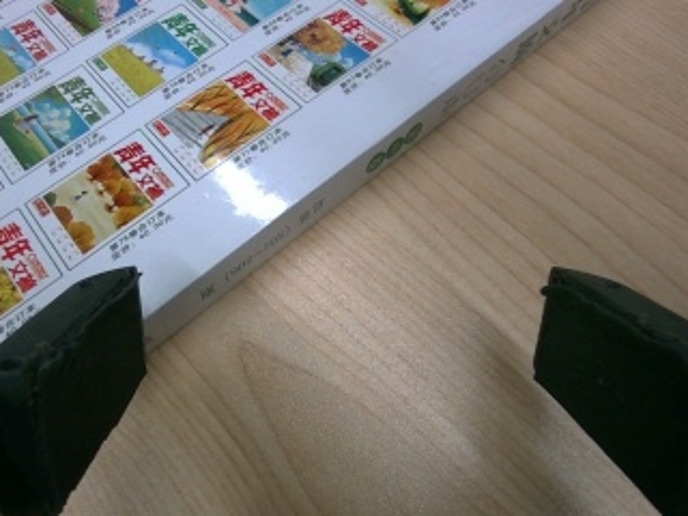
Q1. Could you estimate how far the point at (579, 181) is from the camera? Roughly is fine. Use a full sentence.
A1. Relative to the camera, the point at (579, 181) sits at a depth of 14 centimeters.

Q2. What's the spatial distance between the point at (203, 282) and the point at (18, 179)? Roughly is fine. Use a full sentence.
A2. The point at (18, 179) lies at a distance from the point at (203, 282) of about 6 centimeters.

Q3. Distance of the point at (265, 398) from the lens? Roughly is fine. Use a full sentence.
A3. The camera sees the point at (265, 398) at a depth of 11 centimeters.

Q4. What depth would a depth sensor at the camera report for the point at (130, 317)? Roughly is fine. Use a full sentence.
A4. Measured from the camera, the point at (130, 317) is 8 centimeters away.

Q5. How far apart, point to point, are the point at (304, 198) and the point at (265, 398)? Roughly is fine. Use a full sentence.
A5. The real-world distance between the point at (304, 198) and the point at (265, 398) is approximately 5 centimeters.

